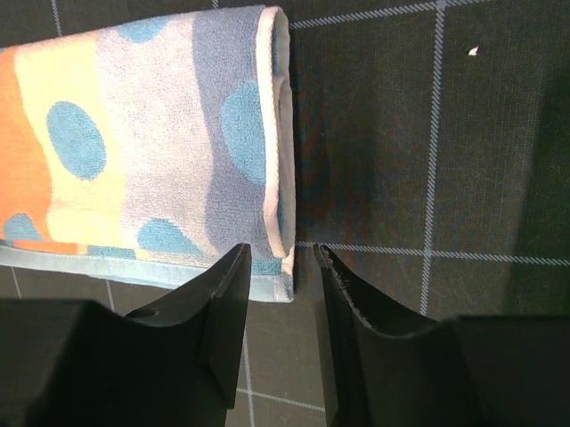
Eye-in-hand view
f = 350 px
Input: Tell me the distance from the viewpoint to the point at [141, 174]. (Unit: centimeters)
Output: Approximately 19.0 centimeters.
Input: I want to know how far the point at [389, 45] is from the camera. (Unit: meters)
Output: Around 0.150 meters.
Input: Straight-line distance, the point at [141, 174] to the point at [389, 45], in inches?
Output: That's roughly 5.5 inches.
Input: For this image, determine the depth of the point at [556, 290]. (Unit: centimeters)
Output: 15.2 centimeters from the camera.
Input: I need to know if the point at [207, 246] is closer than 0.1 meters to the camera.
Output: no
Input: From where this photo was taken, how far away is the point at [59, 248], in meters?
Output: Somewhere near 0.245 meters.
